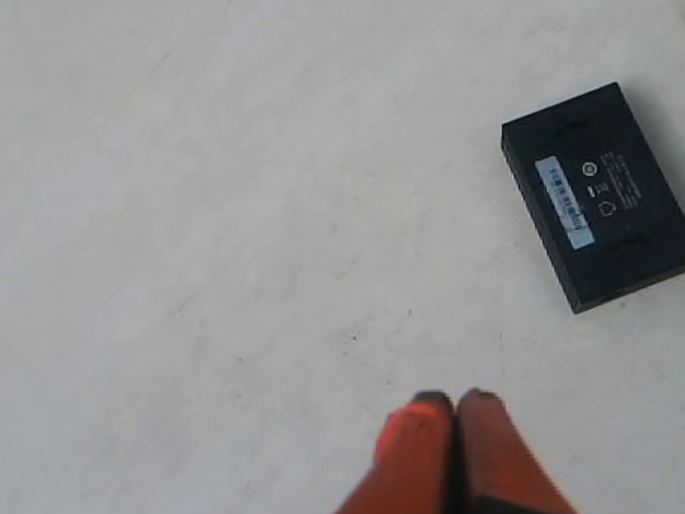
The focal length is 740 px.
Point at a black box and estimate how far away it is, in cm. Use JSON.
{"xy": [615, 232], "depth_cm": 28.7}
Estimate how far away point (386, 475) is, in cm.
8.8
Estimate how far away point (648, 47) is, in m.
0.33
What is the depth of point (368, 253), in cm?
31.3
